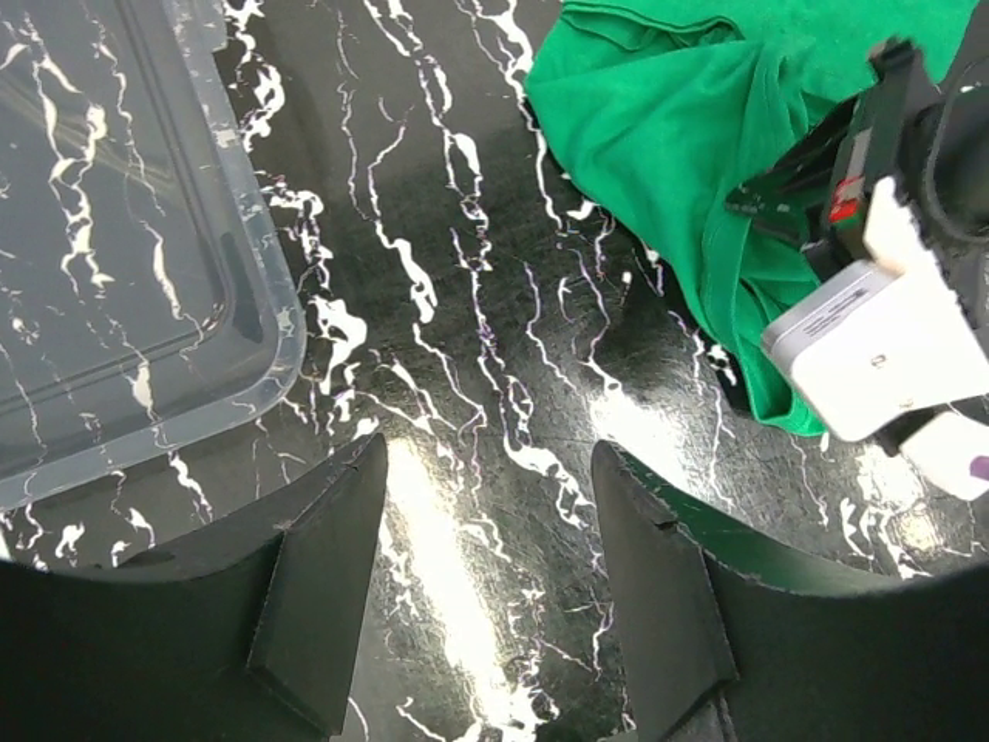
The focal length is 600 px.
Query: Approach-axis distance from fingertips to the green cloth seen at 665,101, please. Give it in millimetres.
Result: ~235 millimetres.
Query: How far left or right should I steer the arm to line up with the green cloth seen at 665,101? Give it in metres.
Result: 0.090 metres right.
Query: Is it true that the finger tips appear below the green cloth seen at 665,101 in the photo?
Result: Yes.
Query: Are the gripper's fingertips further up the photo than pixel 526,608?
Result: Yes.
